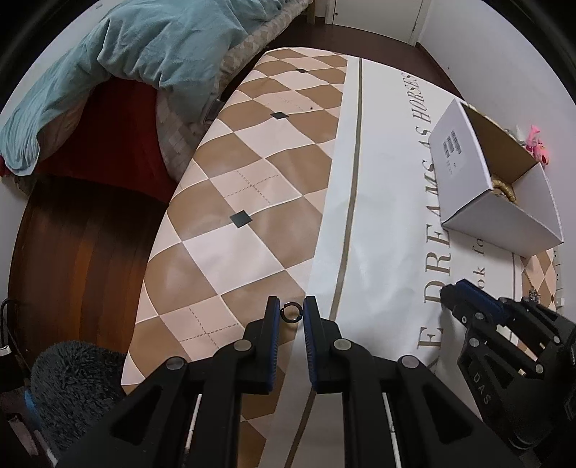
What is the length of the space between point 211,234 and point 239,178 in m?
0.054

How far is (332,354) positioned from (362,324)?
0.084 m

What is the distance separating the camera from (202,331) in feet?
0.463

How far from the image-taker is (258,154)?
0.612ft

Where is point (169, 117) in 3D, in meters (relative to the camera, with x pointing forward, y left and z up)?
(0.250, 0.177, 0.186)

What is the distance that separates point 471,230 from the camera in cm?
15.8

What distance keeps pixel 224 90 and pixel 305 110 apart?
9.57 inches

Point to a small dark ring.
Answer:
[290,312]

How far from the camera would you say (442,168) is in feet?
0.564

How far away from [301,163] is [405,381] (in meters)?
0.176

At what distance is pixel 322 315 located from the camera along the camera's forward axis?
147 mm

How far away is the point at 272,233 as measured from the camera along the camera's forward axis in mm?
164

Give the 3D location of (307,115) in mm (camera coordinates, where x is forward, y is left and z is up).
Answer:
(205, -19, 137)

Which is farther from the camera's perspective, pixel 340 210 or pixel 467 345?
pixel 340 210

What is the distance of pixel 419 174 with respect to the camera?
18.7 centimetres

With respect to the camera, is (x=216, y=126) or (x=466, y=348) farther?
(x=216, y=126)

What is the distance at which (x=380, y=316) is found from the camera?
0.481 ft

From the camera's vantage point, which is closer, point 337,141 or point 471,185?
point 471,185
